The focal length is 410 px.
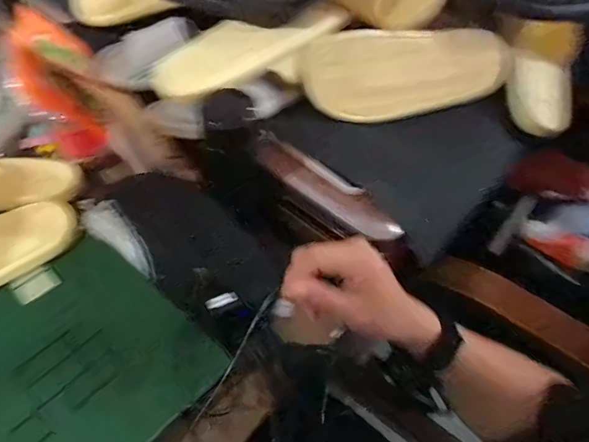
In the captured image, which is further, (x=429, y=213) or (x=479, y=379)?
(x=429, y=213)

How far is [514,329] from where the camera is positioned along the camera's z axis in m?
0.554

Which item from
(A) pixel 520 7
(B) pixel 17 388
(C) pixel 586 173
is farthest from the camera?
(C) pixel 586 173

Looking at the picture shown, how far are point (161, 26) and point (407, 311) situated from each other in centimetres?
48.8

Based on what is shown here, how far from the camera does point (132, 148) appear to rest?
521 millimetres

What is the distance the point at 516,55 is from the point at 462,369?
0.426 meters

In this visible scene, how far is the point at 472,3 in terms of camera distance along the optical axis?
0.544m

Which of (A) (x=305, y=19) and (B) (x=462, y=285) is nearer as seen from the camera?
(A) (x=305, y=19)

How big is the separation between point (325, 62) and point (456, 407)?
402mm

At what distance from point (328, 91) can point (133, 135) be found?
25.0 centimetres

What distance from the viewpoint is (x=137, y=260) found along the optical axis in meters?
0.490

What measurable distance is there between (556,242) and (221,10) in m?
0.638

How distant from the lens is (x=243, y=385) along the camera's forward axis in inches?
17.08

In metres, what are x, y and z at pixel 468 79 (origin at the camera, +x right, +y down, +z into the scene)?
(0.214, -0.175, 0.521)

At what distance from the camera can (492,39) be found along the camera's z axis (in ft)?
1.769

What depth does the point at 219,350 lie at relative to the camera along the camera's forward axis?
0.438m

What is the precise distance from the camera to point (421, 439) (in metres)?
0.428

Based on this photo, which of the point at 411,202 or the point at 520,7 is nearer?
the point at 520,7

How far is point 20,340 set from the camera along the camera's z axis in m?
0.448

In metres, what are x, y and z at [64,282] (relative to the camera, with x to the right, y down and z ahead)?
(-0.287, 0.077, 0.494)

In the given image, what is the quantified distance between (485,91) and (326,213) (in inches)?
10.60

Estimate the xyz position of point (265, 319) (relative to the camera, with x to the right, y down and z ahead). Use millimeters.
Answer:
(-34, 112, 466)

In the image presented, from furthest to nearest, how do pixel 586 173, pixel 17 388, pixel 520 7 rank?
pixel 586 173 → pixel 520 7 → pixel 17 388
